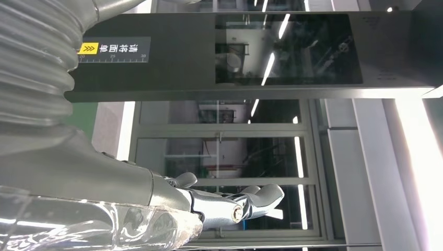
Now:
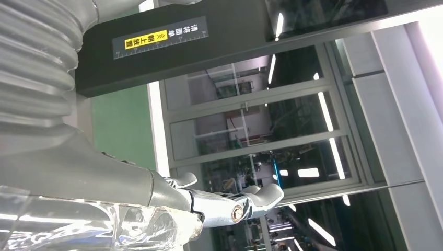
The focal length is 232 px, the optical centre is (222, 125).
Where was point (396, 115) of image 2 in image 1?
[364, 173]
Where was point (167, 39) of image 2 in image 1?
[96, 54]
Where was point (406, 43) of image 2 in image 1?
[381, 106]
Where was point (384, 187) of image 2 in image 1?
[343, 245]
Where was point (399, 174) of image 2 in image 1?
[358, 234]
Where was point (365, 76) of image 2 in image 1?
[340, 129]
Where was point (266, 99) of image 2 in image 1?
[243, 132]
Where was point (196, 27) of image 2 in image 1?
[135, 48]
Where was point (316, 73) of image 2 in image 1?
[296, 117]
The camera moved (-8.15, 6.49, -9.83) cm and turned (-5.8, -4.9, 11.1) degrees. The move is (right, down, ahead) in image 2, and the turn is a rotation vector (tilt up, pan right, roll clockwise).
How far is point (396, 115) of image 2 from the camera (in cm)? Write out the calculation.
Same point in image 1: (364, 173)
Lens distortion: small
Without the rotation = (364, 173) rotated by (5.8, 4.9, -11.1) degrees = (396, 120)
Parallax in y = 120 − 115 = 5 px, too small to triangulate
Estimated depth ≈ 261.1 cm
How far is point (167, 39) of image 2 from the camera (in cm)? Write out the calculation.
Same point in image 1: (96, 54)
Lens distortion: small
Without the rotation = (96, 54) rotated by (5.8, 4.9, -11.1) degrees = (104, 55)
Parallax in x = 104 − 167 = -63 px
Pixels from centre = 104 − 222 = -118 px
Depth = (focal length × move right − pixels from centre × move ahead) / parallax = (232 × (-8.15) − (-118) × (-9.83)) / (-63) = (-1890.8 − 1159.94) / (-63) = -3050.74 / (-63) = 48.4 cm
